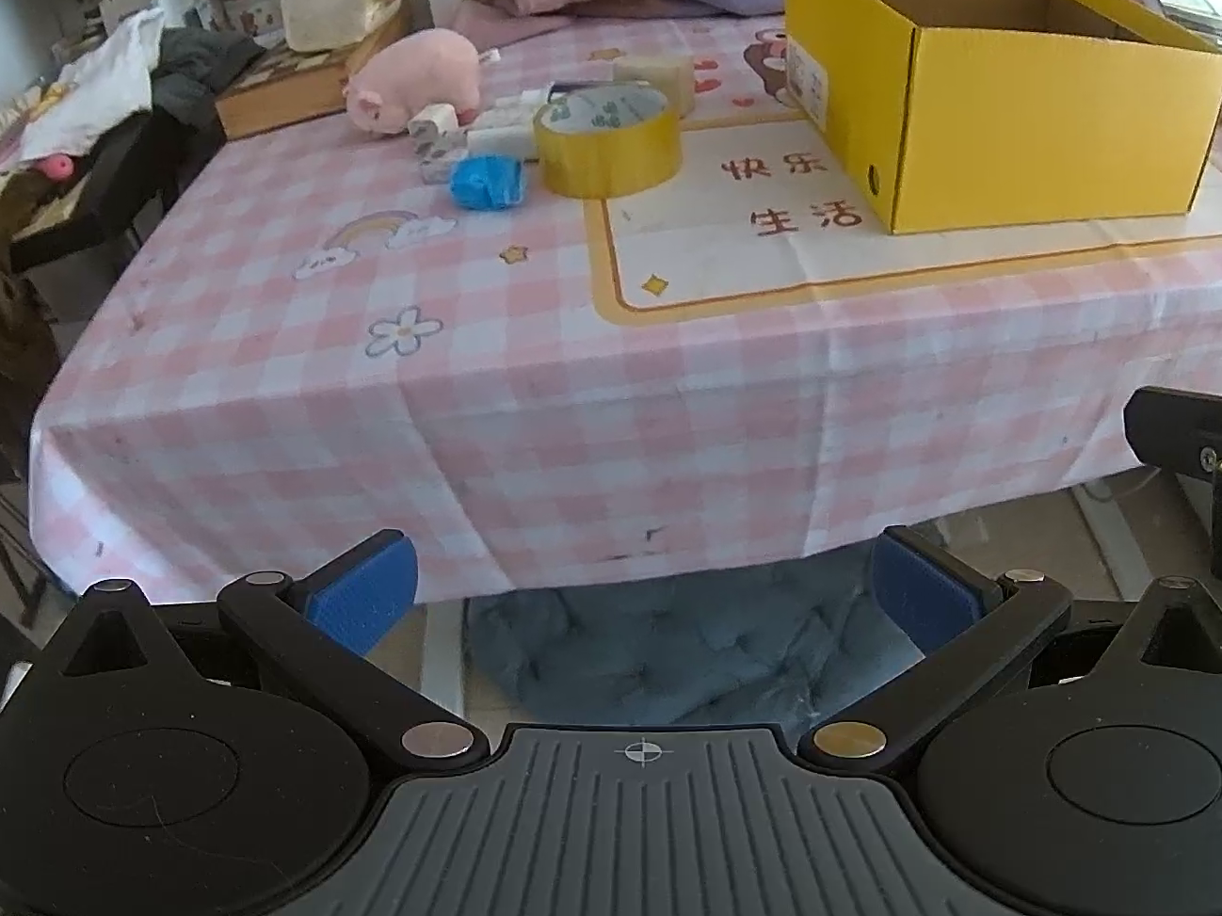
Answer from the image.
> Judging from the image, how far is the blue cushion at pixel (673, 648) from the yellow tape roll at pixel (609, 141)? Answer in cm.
70.1 cm
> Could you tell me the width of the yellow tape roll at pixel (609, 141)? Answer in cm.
8.7 cm
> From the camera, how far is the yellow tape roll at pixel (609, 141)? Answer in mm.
383 mm
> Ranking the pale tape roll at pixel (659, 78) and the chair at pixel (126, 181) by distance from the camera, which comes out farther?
The chair
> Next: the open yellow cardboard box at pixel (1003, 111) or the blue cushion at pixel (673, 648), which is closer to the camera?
The open yellow cardboard box
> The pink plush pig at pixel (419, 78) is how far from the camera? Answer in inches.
18.8 in
